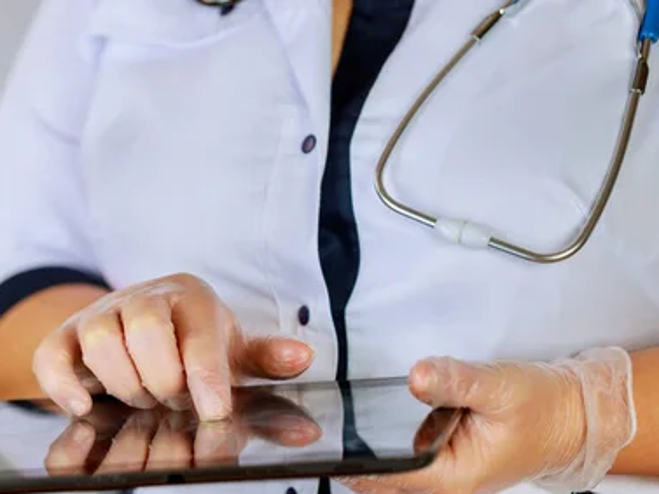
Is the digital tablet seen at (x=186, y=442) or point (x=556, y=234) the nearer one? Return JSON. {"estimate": "digital tablet seen at (x=186, y=442)"}
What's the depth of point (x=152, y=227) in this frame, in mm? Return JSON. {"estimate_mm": 920}
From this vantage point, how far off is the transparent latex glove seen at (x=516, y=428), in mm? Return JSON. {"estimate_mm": 747}
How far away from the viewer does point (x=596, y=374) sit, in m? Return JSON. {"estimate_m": 0.782}
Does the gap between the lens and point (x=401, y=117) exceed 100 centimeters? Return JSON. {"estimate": false}
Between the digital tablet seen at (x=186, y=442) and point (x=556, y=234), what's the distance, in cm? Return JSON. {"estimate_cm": 22.8}
